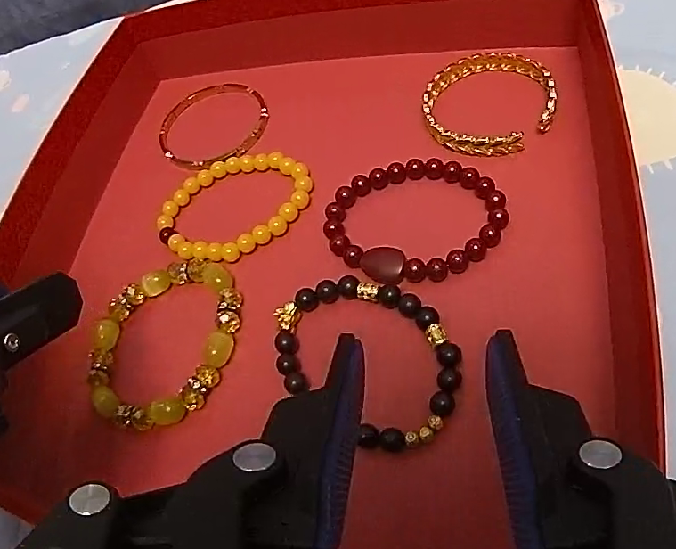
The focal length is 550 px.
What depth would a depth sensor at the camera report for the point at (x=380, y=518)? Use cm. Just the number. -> 15.7
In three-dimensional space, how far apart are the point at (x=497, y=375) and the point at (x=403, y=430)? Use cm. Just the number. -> 7.0
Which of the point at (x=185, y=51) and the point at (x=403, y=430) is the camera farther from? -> point at (x=185, y=51)
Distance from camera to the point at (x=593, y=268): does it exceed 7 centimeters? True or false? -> true
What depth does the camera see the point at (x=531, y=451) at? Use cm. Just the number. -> 8.2
